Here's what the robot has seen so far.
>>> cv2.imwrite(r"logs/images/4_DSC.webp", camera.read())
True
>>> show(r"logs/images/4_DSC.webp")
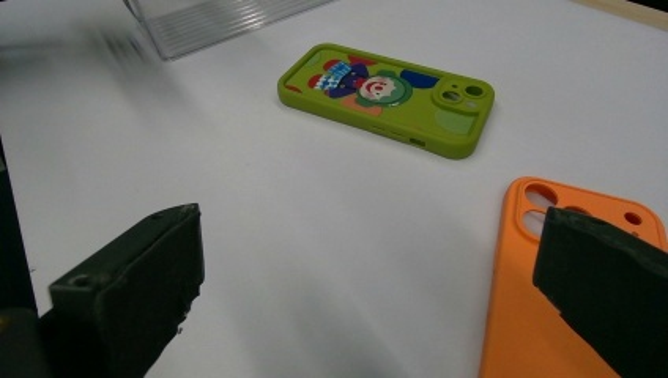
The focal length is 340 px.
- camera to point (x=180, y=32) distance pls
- 34.8 cm
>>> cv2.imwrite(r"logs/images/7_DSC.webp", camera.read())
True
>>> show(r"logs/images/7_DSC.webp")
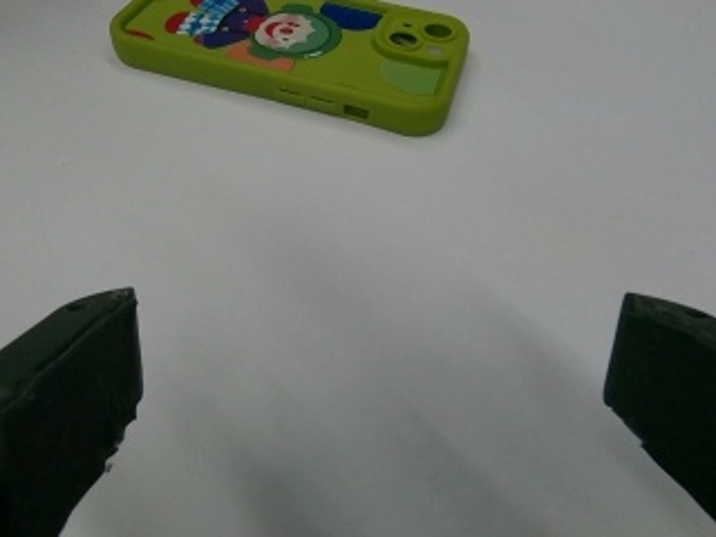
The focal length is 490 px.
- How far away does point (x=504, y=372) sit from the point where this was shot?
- 14.0 cm
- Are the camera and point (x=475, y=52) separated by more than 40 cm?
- Nope
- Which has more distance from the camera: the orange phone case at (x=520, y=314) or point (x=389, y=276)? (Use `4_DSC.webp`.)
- Point (x=389, y=276)
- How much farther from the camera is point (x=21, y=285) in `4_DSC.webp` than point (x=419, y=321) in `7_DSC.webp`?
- 3.2 cm
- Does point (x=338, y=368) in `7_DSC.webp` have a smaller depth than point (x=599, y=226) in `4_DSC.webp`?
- Nope
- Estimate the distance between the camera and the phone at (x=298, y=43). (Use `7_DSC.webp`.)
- 21.0 cm
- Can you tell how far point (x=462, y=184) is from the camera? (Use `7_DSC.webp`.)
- 18.3 cm
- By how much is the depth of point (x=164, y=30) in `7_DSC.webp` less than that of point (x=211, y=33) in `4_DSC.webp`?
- 13.5 cm
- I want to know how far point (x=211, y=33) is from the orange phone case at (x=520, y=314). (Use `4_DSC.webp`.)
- 35.3 cm
